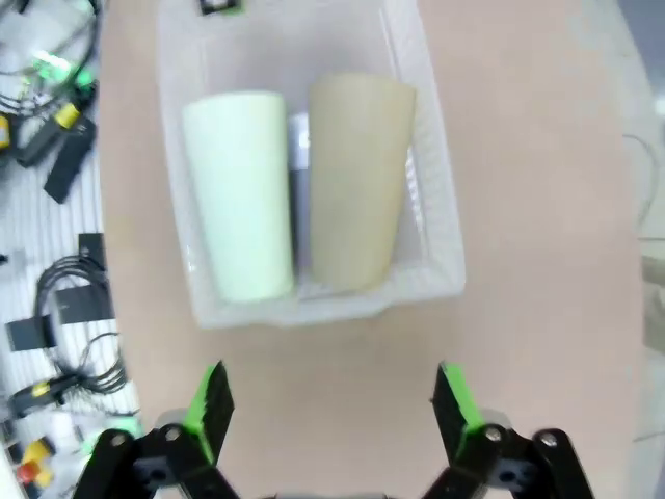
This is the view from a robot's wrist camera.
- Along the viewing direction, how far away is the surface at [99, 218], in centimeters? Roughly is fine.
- 52 cm
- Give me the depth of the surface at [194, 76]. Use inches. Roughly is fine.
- 14 in
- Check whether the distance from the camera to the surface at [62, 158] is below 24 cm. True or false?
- False
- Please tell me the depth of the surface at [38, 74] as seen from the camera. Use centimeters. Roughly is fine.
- 45 cm
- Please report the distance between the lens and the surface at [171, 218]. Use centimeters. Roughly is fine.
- 36 cm
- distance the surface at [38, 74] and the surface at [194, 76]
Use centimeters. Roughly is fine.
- 40 cm
